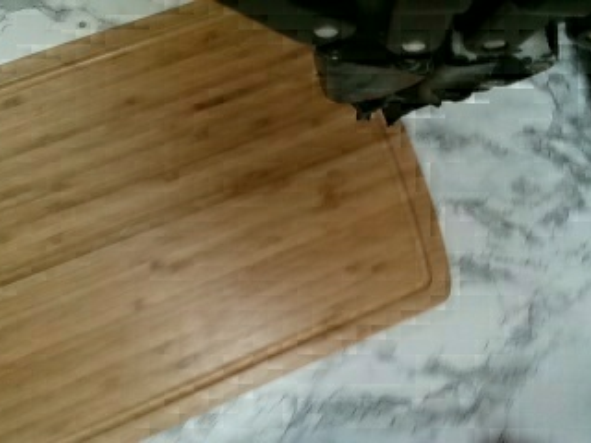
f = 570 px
Please report the distance between the lens and pixel x=457, y=218. Report lengths in meters.
I'd estimate 0.471 metres.

Please report the distance between the lens and pixel x=174, y=359. Report lengths in meters.
I'd estimate 0.413 metres.

Please report the distance between the lens and pixel x=516, y=410. Report lengths in meters.
I'd estimate 0.454 metres.

Please report the distance between the lens and pixel x=200, y=366. Report lengths in meters.
I'd estimate 0.416 metres.

Please report the distance between the lens and pixel x=84, y=52. Report lengths in meters.
I'd estimate 0.442 metres.

